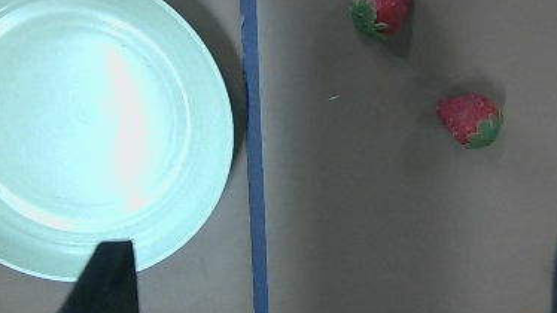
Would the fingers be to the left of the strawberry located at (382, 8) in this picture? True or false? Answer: true
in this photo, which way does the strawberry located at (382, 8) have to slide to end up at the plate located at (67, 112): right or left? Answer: left
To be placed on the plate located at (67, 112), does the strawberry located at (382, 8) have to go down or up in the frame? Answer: down
